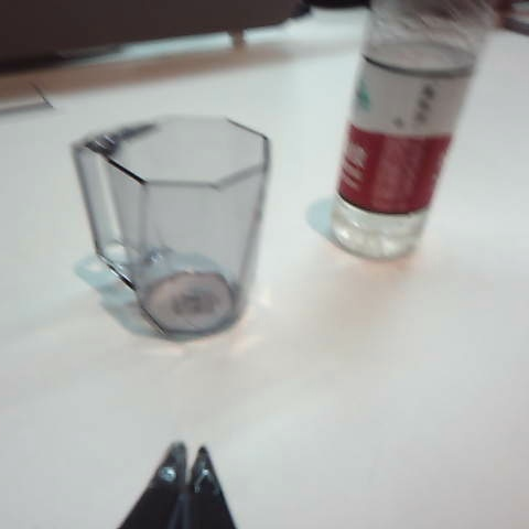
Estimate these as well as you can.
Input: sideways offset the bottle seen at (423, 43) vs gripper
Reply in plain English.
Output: Measured sideways from the fingers, the position of the bottle is 4.1 in right.
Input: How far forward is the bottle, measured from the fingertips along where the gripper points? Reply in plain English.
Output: In the pointing direction, the distance still to close between the jaws and the bottle is 8.8 in.
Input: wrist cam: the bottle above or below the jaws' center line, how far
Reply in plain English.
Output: Seen from the wrist camera, the bottle sits off the gripper axis vertically, at 2.1 in up.
